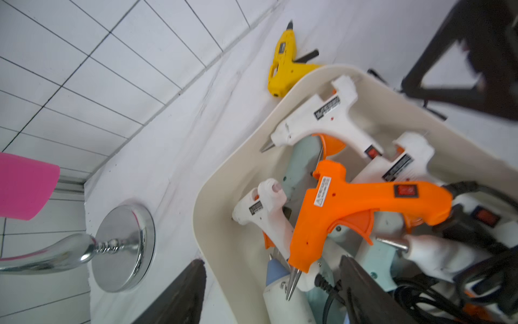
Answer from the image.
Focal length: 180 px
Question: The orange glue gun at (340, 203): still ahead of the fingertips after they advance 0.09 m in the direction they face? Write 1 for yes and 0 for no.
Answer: 0

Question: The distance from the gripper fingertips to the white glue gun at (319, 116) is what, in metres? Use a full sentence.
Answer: From the end effector fingertips to the white glue gun at (319, 116) it is 0.140 m.

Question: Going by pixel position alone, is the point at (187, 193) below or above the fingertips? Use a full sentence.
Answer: In the image, the point at (187, 193) is above the fingertips.

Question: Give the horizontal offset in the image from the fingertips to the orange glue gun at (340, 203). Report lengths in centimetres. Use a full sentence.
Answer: The side offset from the fingertips to the orange glue gun at (340, 203) works out to 6.2 cm right.

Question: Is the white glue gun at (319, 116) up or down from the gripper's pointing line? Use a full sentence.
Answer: In the gripper frame, pointing straight at the white glue gun at (319, 116) requires the gripper to move up.

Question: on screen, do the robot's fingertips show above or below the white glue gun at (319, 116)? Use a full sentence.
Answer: The robot's fingertips appear below the white glue gun at (319, 116) in the shot.

